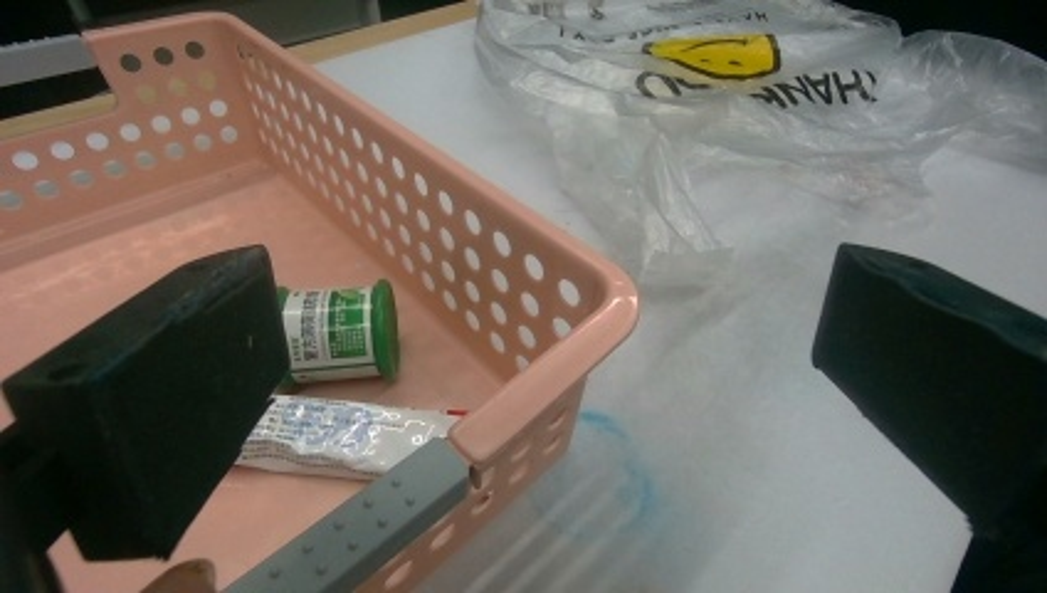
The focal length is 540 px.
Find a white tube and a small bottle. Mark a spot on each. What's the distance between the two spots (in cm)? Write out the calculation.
White tube: pixel (334, 436), depth ≈ 18.3 cm
Small bottle: pixel (337, 332), depth ≈ 18.9 cm
Gap in the image plane ≈ 3.5 cm
Depth gap = 18.9 - 18.3 = 0.6 cm
Total distance = sqrt(gap in the image plane^2 + depth gap^2) = sqrt(3.5^2 + 0.6^2) = 3.6 cm
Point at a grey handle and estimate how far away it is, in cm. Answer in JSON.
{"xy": [371, 525], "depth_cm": 9.5}
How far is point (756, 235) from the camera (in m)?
0.292
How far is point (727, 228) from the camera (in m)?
0.296
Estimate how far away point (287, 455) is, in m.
0.181
